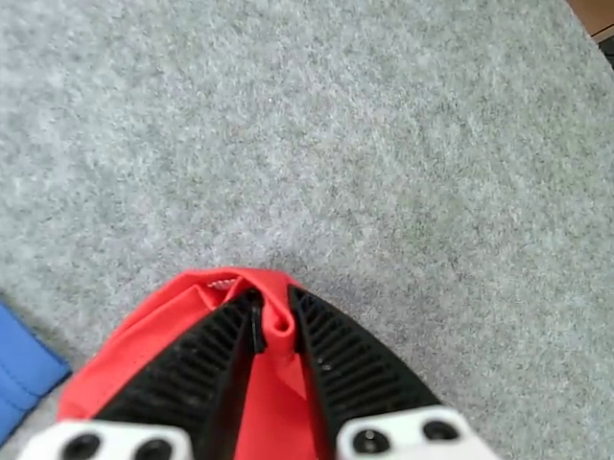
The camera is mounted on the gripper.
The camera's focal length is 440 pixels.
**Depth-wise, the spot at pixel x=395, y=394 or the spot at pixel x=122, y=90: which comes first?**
The spot at pixel x=395, y=394

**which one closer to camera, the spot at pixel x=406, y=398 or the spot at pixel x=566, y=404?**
The spot at pixel x=406, y=398

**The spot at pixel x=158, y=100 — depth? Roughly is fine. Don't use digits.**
One hundred seventy-two millimetres

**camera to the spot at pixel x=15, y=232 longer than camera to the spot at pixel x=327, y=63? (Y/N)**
N

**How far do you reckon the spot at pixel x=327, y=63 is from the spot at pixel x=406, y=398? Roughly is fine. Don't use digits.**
One hundred fifty millimetres

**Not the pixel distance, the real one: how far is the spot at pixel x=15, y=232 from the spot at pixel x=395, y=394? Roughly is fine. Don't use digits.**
One hundred forty-one millimetres

